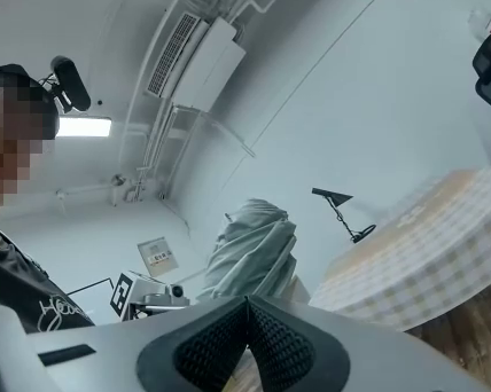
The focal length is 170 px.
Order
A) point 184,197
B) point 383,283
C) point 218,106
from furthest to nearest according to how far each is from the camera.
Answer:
point 184,197 → point 218,106 → point 383,283

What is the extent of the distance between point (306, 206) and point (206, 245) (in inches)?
67.49

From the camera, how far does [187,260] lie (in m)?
2.49

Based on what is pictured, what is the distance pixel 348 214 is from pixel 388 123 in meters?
0.85

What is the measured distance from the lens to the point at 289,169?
67.09 inches

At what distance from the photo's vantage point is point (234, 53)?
5.232ft

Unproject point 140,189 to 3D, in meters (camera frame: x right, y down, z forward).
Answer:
(-1.687, -0.123, 2.558)

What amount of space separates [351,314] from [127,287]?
0.66 m

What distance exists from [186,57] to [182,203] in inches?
85.15

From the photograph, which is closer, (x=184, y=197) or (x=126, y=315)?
(x=126, y=315)

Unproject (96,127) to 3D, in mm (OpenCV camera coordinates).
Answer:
(-1389, -674, 1283)

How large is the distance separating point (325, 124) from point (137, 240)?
2746 millimetres

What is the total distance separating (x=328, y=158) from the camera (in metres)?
1.46

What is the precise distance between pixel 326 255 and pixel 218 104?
2255 mm

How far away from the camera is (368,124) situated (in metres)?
1.22

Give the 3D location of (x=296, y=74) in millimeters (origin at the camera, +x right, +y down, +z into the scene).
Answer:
(503, -1237, 1530)

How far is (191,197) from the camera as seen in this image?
273.6cm

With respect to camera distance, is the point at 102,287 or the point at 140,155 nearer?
the point at 102,287

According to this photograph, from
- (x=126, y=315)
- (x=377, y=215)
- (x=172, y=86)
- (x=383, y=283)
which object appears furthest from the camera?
(x=172, y=86)

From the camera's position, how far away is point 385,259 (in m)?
0.57

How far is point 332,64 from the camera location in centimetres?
131.4

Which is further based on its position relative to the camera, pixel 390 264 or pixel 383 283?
pixel 390 264

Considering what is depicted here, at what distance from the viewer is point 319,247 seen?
1.58 m
